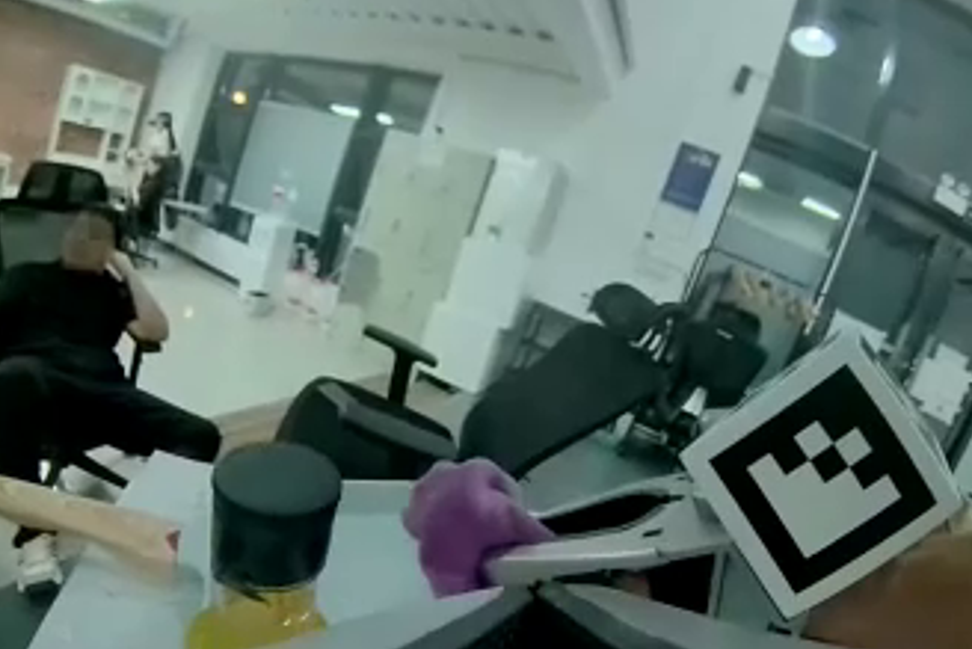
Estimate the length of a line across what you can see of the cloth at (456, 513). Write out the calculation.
Physical size ≈ 5.5 cm
Endpoints: (428, 473), (491, 562)
Size in the image = √((491 − 428)² + (562 − 473)²) = 109 px
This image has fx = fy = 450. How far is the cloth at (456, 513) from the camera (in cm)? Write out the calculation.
Depth = focal length × physical size ÷ size in the image = 450 × 5.5 ÷ 109 = 22.7 cm
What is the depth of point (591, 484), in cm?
237.5
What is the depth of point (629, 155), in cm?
295.9
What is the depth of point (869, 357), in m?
0.112
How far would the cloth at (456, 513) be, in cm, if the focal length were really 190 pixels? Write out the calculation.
Depth = focal length × physical size ÷ size in the image = 190 × 5.5 ÷ 109 = 9.6 cm
